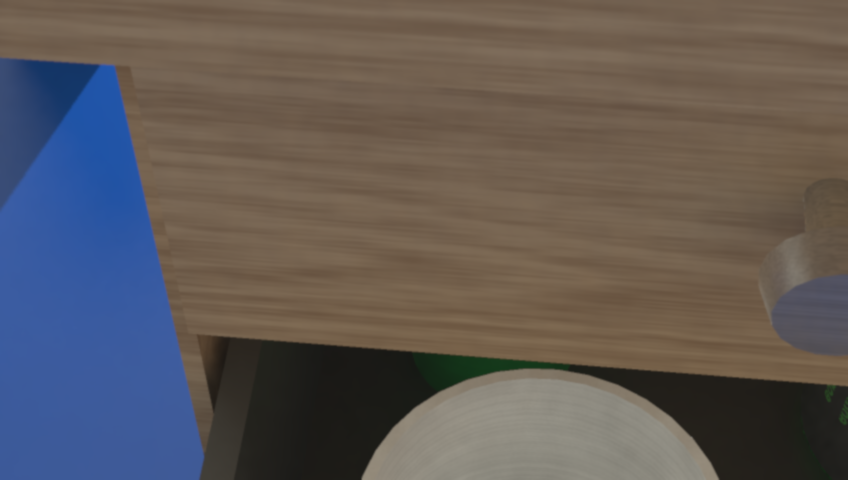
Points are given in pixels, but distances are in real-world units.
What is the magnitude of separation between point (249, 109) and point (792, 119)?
98 mm

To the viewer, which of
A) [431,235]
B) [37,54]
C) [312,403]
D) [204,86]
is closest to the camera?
[37,54]

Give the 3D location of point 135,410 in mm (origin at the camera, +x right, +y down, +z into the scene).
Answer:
(-122, 72, 652)

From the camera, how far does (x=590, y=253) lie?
307 mm

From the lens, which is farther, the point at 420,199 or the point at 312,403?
the point at 312,403

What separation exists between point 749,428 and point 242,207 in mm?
230

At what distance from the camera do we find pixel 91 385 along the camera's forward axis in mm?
660

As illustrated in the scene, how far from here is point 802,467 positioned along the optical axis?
0.47 metres

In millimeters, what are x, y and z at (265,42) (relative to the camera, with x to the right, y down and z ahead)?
(-21, -26, 204)

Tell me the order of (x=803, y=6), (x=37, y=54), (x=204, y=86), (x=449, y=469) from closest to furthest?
(x=803, y=6) < (x=37, y=54) < (x=204, y=86) < (x=449, y=469)

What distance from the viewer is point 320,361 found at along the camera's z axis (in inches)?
19.46

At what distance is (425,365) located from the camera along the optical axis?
1.575 ft

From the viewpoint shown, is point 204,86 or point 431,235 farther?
point 431,235

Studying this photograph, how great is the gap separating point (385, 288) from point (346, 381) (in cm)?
17.3

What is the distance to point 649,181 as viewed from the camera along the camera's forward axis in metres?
0.29

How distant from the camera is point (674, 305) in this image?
318 mm

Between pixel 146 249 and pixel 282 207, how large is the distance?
1.355ft

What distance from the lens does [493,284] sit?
31.9 cm

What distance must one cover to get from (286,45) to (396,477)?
0.21 meters

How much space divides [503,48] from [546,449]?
24.0 cm

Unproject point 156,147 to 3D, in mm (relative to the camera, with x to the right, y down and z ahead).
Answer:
(-51, -18, 296)

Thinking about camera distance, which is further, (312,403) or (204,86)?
(312,403)

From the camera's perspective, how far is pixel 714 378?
0.49m
